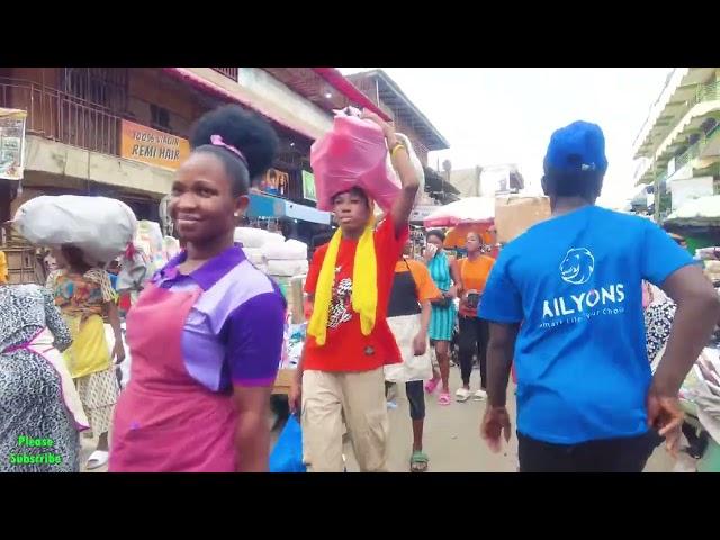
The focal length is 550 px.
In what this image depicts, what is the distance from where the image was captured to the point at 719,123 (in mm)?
28250

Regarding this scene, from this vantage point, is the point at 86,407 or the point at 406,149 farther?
the point at 86,407

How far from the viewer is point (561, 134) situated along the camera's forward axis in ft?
6.02

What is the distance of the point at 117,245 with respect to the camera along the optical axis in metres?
3.55

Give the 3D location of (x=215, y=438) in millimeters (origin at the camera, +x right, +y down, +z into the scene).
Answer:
(-381, 443, 1456)

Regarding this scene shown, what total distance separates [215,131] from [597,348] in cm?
138

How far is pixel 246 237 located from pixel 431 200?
21898 millimetres

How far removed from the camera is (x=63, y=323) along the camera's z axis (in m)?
2.44

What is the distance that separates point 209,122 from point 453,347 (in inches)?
251

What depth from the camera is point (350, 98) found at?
20.3m

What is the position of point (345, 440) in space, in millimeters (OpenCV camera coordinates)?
(-115, 1389, 4508)

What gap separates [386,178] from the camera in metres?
2.89

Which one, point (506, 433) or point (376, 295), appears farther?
point (376, 295)

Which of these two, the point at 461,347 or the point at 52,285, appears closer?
the point at 52,285

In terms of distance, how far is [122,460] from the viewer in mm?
1508

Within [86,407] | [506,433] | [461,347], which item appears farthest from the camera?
[461,347]

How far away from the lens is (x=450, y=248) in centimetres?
1105

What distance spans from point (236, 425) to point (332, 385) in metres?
1.39

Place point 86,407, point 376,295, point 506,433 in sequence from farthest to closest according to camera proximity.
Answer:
point 86,407
point 376,295
point 506,433

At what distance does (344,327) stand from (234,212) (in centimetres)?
130

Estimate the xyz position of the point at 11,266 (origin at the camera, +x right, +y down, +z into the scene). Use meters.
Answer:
(-4.93, -0.06, 7.84)

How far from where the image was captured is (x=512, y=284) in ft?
6.07

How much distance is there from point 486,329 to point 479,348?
27 centimetres
